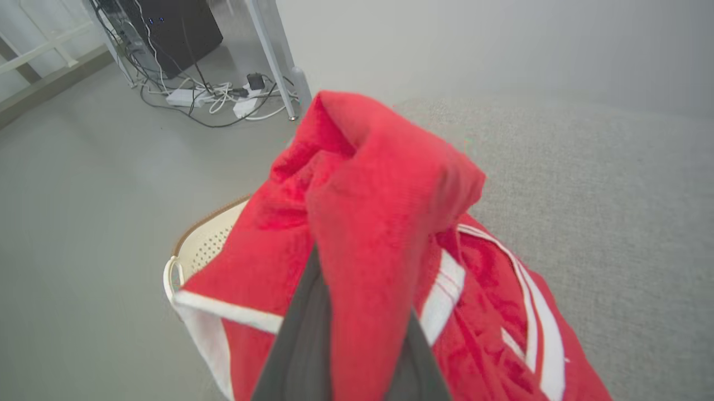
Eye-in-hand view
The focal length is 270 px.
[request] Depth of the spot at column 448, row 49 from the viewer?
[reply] approx. 58.3 centimeters
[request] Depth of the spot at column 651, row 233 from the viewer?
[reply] approx. 19.0 centimeters
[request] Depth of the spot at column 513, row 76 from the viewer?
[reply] approx. 56.1 centimeters
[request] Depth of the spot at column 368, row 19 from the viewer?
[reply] approx. 61.5 centimeters
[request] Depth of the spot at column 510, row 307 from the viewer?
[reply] approx. 14.9 centimeters
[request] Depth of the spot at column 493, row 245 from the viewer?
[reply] approx. 17.3 centimeters
